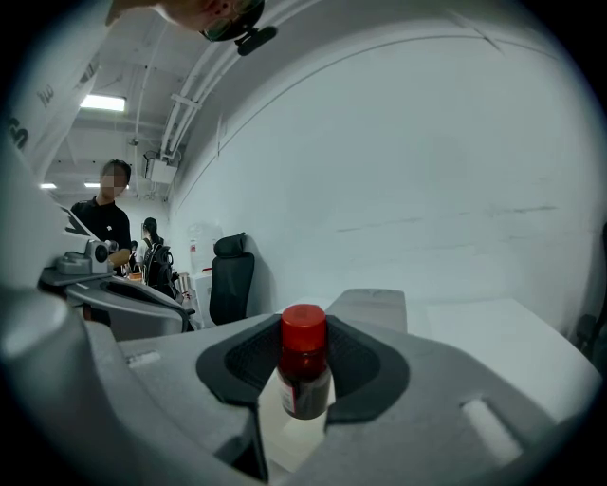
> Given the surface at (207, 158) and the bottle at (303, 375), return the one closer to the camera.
The bottle at (303, 375)
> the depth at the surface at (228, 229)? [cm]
Roughly 115.4 cm
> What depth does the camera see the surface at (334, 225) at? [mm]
Roughly 619 mm
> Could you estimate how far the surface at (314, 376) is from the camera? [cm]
Roughly 9.3 cm
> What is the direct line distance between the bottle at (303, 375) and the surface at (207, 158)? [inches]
Roughly 88.3 in
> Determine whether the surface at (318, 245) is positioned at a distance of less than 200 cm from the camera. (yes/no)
Yes
